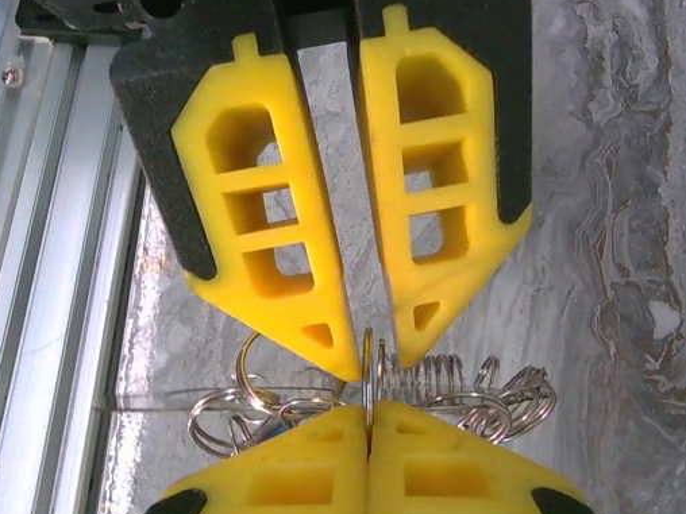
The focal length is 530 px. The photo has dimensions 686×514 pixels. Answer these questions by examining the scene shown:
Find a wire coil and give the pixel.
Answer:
[435, 379]

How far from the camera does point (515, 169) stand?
0.284 feet

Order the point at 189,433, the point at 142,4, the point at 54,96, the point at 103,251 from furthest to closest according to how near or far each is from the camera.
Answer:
the point at 54,96
the point at 103,251
the point at 189,433
the point at 142,4

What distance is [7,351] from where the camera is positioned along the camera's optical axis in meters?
0.27

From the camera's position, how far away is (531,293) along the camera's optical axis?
289mm

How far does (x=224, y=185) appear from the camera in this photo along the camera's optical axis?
0.09 metres

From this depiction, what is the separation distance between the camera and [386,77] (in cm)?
7.9

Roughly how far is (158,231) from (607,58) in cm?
30.2

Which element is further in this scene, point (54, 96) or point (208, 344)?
point (54, 96)

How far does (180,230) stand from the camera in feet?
0.29

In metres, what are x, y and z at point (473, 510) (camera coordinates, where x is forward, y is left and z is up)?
(0.060, -0.015, -0.029)

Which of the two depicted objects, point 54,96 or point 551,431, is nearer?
point 551,431

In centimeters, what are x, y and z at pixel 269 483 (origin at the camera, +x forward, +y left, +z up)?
(7.4, 1.0, -3.1)

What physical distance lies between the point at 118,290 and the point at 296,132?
228 mm

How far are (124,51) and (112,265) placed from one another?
0.23 m

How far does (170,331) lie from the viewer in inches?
10.76

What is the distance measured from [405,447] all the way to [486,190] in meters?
0.04

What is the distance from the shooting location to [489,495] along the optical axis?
2.55 inches
